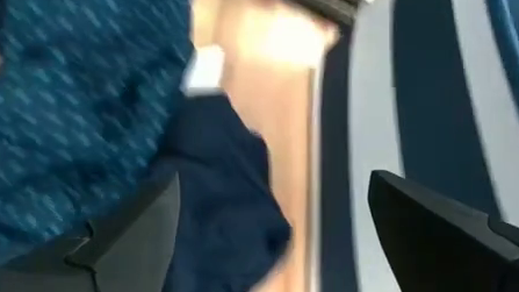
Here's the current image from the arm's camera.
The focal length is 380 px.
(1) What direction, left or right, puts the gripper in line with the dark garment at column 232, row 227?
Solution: left
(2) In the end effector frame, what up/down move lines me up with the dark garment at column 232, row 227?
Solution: down 0.117 m
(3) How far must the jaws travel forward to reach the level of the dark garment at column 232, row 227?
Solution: ~0.150 m
